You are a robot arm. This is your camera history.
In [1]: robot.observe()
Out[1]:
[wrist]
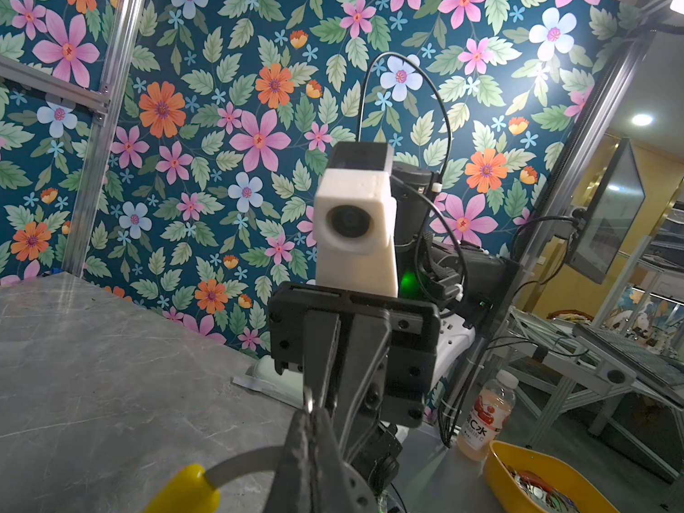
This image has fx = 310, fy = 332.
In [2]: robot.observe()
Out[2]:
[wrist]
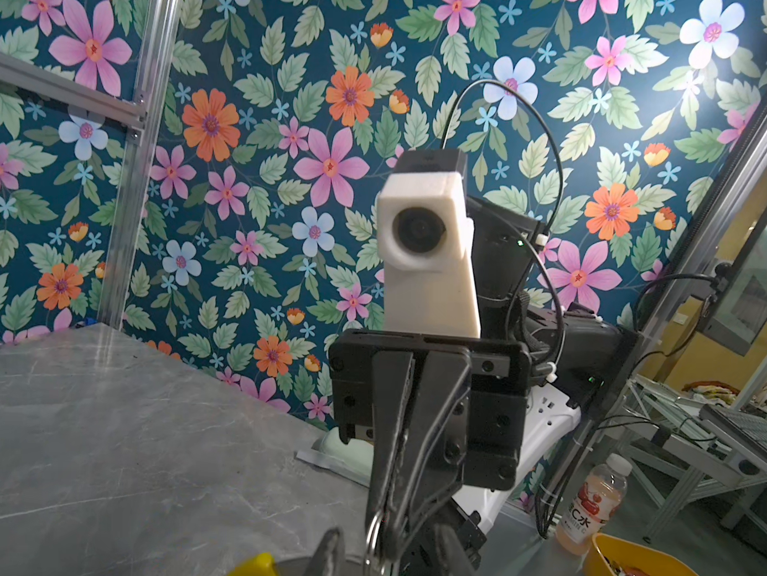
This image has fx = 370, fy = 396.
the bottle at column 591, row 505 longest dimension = 197mm.
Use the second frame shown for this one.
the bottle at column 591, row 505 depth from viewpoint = 696mm.
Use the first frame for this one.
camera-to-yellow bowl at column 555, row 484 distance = 678mm.
